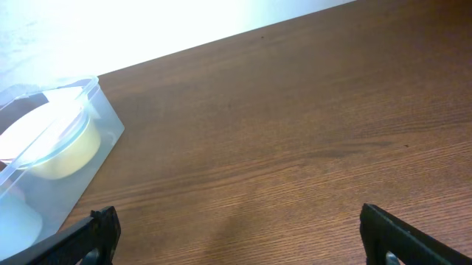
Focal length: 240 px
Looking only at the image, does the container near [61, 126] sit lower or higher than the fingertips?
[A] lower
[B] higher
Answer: B
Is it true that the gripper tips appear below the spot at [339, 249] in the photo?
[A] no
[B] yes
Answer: A
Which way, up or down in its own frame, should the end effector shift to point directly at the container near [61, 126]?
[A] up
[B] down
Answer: B
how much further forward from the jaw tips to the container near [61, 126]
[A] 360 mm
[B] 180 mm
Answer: B
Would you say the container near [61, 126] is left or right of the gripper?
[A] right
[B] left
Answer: B
